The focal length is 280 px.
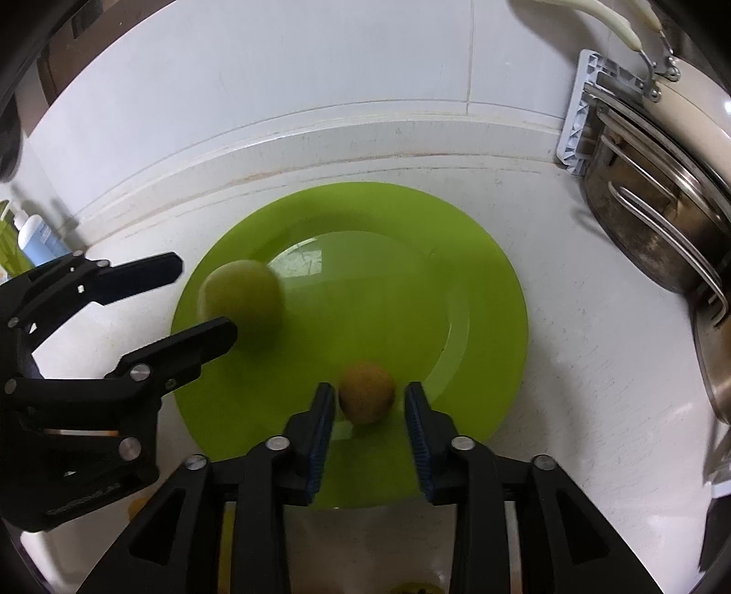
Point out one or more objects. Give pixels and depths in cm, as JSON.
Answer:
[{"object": "small orange fruit", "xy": [366, 392], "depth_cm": 11.7}, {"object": "green plate", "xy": [479, 293], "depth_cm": 15.4}]

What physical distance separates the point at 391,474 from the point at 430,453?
0.047 metres

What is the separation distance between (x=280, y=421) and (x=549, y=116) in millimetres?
400

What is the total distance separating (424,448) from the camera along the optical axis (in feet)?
0.252

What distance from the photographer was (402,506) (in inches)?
4.45

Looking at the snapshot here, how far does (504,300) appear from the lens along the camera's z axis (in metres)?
0.147

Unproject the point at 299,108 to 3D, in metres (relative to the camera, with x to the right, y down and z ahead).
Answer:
(-0.071, -0.208, 0.222)

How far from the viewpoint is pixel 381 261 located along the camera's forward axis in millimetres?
184

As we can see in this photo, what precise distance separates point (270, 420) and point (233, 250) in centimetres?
12.7

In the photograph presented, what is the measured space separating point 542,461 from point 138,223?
45.4cm

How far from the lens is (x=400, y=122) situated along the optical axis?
0.767 ft

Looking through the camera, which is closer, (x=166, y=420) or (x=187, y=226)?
(x=166, y=420)

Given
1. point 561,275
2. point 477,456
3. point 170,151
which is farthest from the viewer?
point 170,151

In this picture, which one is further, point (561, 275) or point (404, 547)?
point (561, 275)

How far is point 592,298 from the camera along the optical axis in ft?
0.536

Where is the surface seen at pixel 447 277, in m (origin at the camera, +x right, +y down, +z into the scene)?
(0.047, -0.023, 0.168)

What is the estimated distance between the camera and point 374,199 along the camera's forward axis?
7.94 inches

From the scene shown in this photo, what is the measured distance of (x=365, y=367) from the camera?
12.5 centimetres
